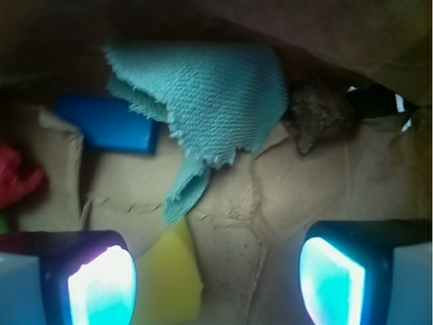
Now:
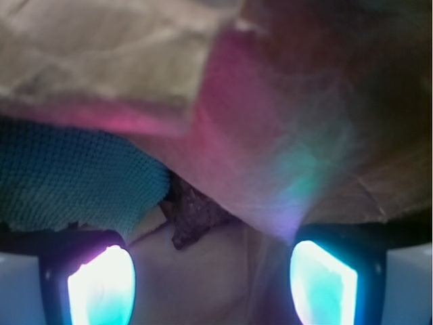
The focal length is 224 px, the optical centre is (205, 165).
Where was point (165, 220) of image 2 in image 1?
[287, 135]
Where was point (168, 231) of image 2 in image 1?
[288, 145]
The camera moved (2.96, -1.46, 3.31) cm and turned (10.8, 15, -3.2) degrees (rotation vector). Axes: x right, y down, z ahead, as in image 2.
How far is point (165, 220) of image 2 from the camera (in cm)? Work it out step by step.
In image 1: (287, 135)
Lens distortion: small
Without the rotation = (287, 135) rotated by (-10.8, -15, 3.2) degrees = (225, 181)
Disparity in x = 225 − 165 = 60 px
Pixels from centre = 225 − 205 = 20 px
Depth = (focal length × move right − pixels from centre × move ahead) ÷ disparity = (224 × 2.96 − 20 × 3.31) ÷ 60 = (663.04 − 66.2) ÷ 60 = 596.84 ÷ 60 = 9.9 cm
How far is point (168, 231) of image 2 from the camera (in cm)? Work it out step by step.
In image 1: (288, 145)
Lens distortion: small
Without the rotation = (288, 145) rotated by (-10.8, -15, 3.2) degrees = (226, 190)
Disparity in x = 226 − 168 = 58 px
Pixels from centre = 226 − 205 = 21 px
Depth = (focal length × move right − pixels from centre × move ahead) ÷ disparity = (224 × 2.96 − 21 × 3.31) ÷ 58 = (663.04 − 69.51) ÷ 58 = 593.53 ÷ 58 = 10.2 cm
